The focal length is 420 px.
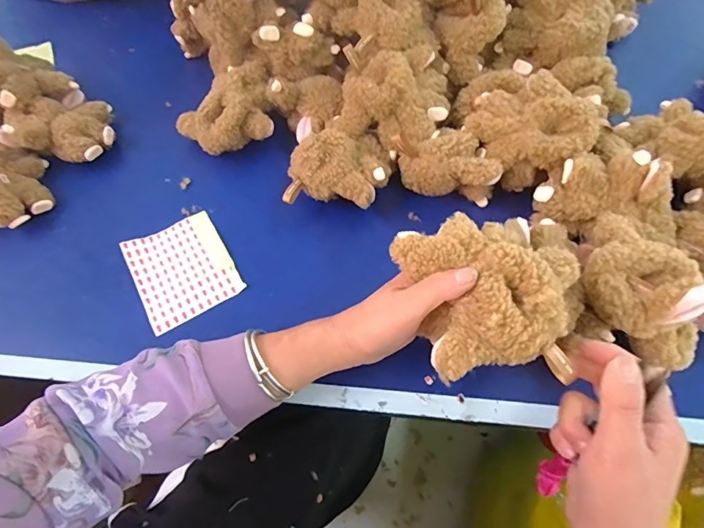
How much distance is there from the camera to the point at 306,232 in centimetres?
46.4

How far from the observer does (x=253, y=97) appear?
0.505 metres

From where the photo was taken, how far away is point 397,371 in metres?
0.388

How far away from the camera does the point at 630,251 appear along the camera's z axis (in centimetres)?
35.3

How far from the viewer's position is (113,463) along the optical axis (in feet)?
0.983

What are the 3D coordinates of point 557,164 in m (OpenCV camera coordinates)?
(0.206, -0.100, 0.434)

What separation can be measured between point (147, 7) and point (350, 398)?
0.698 metres

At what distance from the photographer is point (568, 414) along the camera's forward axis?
0.325 metres

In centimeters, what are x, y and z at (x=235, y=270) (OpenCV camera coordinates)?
(-12.5, 0.8, 43.9)

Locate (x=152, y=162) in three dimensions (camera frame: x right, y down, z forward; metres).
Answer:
(-0.257, -0.131, 0.521)

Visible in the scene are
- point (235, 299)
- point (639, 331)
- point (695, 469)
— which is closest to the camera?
point (639, 331)

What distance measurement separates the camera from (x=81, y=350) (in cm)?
39.2

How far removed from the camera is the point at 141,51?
659 mm

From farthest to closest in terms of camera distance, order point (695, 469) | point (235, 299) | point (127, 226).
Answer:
point (695, 469)
point (127, 226)
point (235, 299)

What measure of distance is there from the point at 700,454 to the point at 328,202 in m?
0.629

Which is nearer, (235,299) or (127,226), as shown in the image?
(235,299)

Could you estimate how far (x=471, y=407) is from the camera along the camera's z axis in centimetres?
37.1

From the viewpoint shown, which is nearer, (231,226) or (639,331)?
(639,331)

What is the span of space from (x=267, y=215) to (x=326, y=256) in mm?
87

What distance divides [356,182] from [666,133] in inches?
13.44

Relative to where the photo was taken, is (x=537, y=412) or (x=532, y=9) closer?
(x=537, y=412)

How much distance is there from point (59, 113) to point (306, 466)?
0.513 meters

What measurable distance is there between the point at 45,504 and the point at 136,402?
79 millimetres
